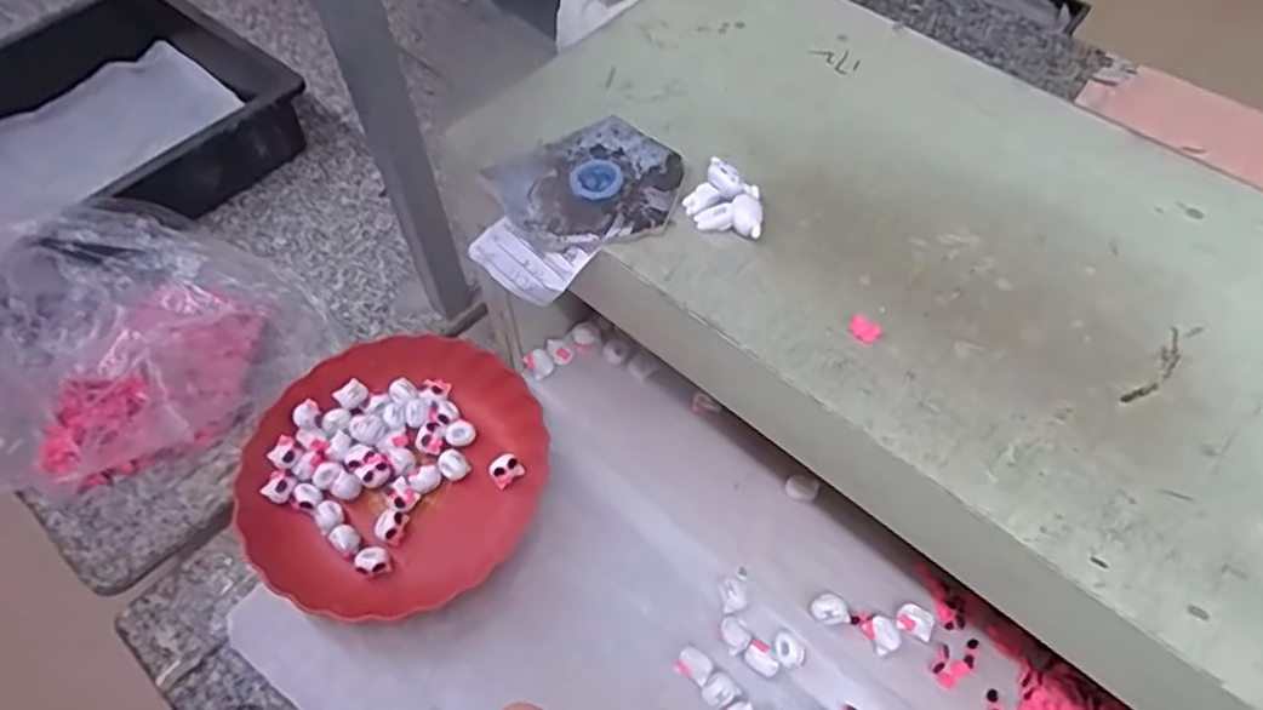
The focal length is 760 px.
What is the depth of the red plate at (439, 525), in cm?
64.2
